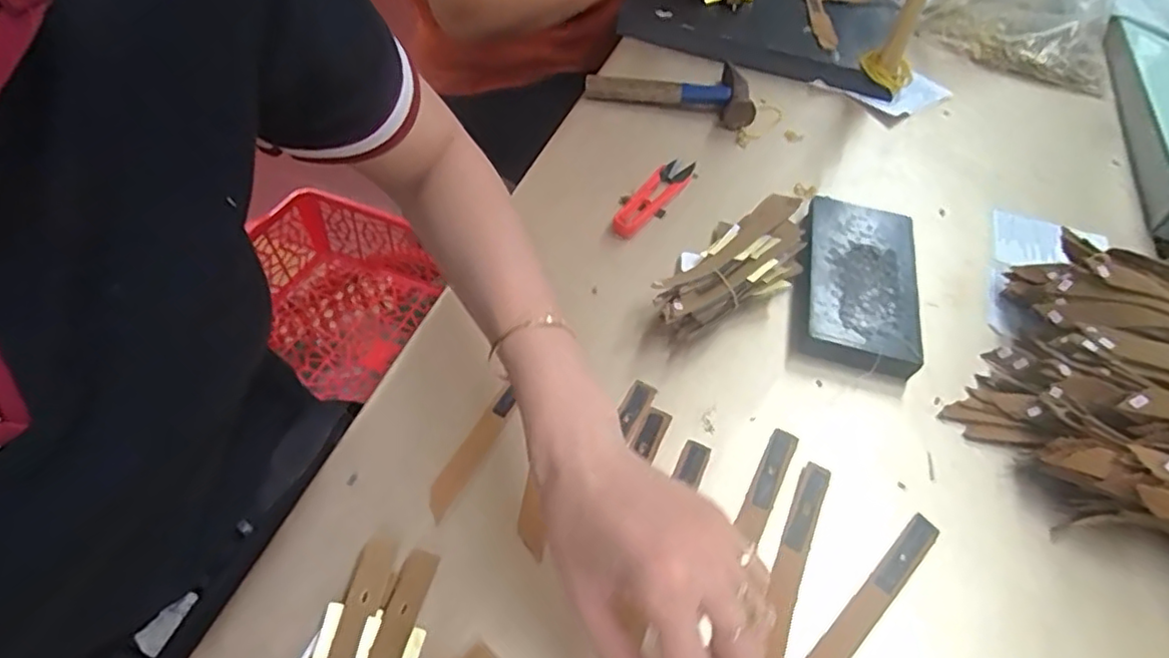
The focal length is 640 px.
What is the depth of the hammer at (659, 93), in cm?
63.5
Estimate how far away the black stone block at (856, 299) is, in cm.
48.8
